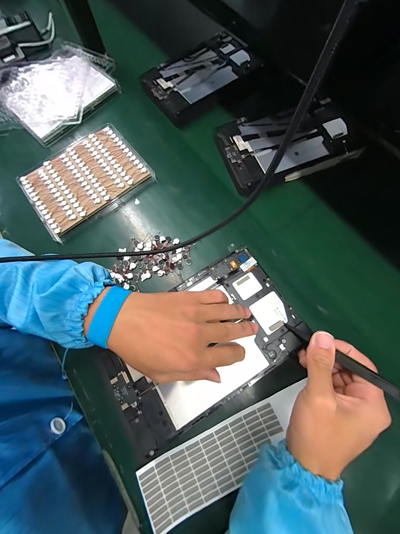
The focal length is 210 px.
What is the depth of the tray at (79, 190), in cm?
39.4
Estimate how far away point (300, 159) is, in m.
0.387
